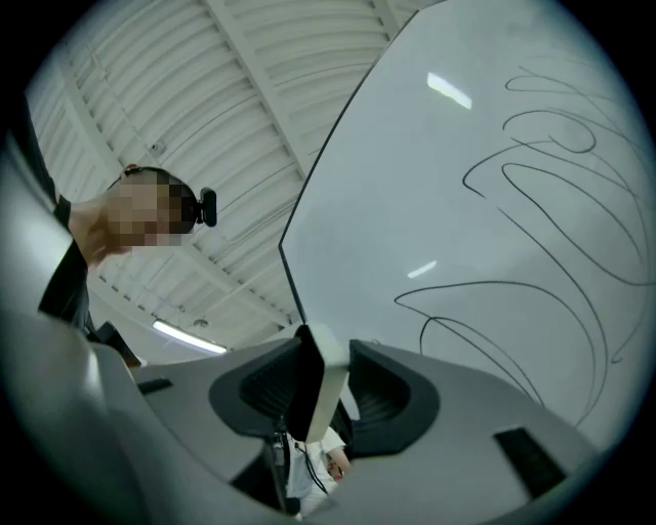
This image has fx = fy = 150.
Prompt: Compare the depth of the spot at pixel column 254, row 292 and the spot at pixel column 425, row 292. Which is farther? Answer in JSON.
Response: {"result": "spot at pixel column 254, row 292"}

Prompt: Compute the norm of the vector from the spot at pixel column 379, row 229 to the spot at pixel column 254, row 292. Answer in centimetres. Answer in JSON.
Response: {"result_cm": 238.3}

Prompt: How much extra depth does the spot at pixel column 262, row 148 have over the spot at pixel column 379, row 229? Answer in centimetres. Answer in JSON.
Response: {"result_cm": 100.7}

